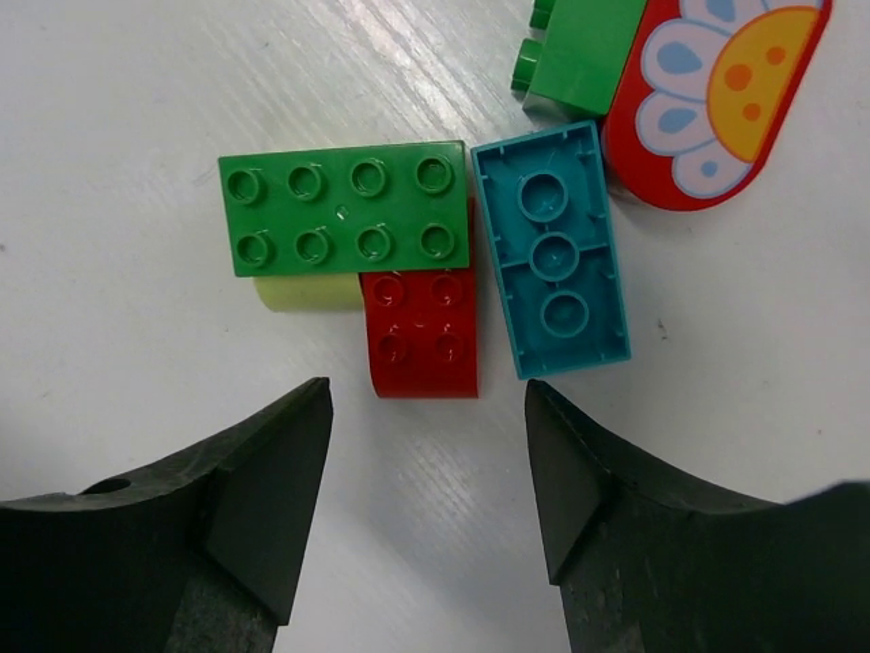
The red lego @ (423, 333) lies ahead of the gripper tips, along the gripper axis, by 12 millimetres.
